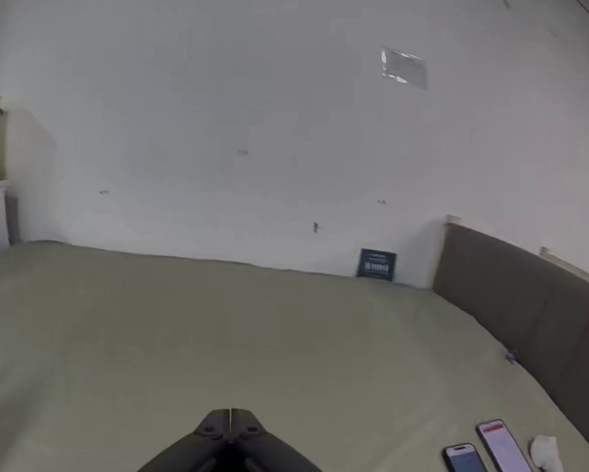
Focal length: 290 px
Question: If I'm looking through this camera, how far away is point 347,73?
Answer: 1122 mm

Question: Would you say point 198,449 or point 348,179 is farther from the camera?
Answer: point 348,179

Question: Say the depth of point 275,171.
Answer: 1173 mm

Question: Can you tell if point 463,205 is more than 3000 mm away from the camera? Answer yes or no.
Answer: no

